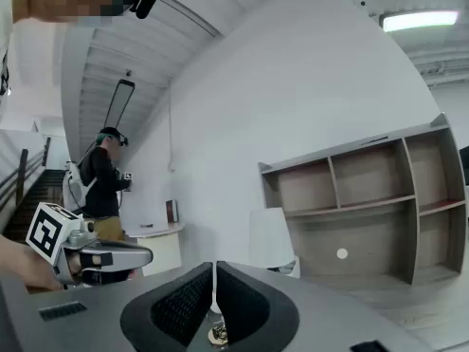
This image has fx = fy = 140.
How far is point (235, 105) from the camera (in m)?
0.985
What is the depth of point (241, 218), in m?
0.920
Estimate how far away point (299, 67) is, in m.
0.653
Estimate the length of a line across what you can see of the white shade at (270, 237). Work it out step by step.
Physical size: about 13.0 cm
Opposite edges: (249, 241), (289, 235)
Size in pixels = sqrt((289 - 249)^2 + (241 - 235)^2) = 40 px
